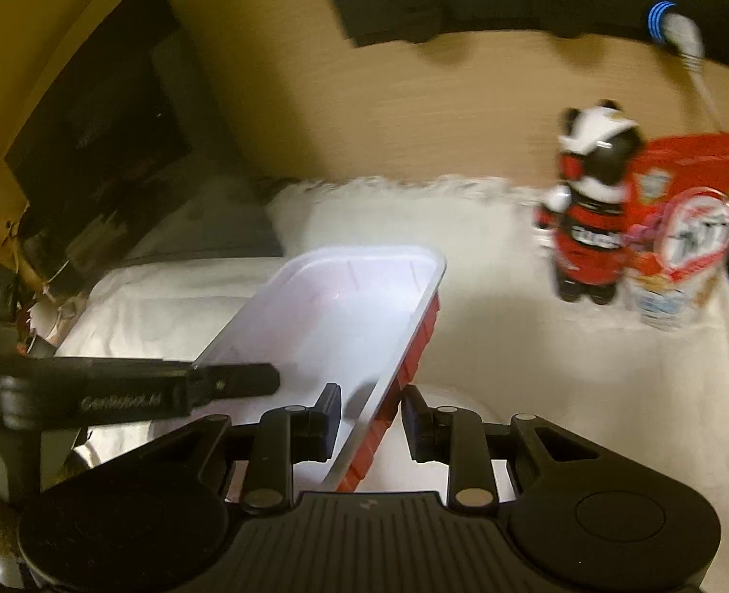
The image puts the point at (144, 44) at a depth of 11 inches.
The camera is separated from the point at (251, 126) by 18 inches.
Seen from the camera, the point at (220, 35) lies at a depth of 14 inches.
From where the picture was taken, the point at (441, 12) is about 10 inches away.
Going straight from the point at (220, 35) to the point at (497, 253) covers 19 inches.
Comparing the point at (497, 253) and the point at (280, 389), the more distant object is the point at (497, 253).
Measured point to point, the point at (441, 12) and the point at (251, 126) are 13 inches apart.
